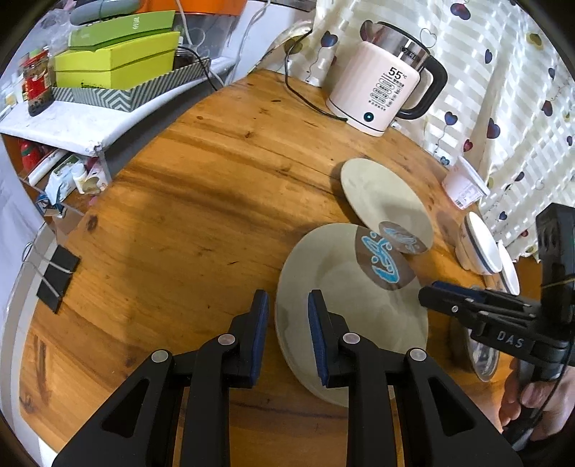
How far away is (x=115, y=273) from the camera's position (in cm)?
12.5

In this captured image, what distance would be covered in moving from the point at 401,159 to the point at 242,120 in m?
0.326

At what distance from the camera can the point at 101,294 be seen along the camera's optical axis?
0.113 m

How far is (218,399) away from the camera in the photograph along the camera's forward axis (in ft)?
0.161

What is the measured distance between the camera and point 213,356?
0.067m

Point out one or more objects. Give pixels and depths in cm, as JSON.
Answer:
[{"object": "round wooden table", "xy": [201, 187], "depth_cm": 18.9}, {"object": "white electric kettle", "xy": [380, 86], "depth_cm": 30.3}]

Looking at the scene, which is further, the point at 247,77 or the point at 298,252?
the point at 247,77

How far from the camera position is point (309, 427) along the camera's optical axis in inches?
4.52

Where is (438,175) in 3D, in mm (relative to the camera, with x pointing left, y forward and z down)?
(-396, 457, -170)

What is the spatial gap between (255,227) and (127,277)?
113 mm

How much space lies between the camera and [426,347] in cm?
18.0

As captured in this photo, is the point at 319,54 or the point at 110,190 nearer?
the point at 110,190

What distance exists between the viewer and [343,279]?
170 mm

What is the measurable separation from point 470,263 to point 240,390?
347 mm

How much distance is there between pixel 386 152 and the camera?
37.8 cm

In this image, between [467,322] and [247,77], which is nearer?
[467,322]

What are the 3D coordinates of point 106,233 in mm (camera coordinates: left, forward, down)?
(145, 135, -6)

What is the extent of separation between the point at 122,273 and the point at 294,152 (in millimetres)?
230
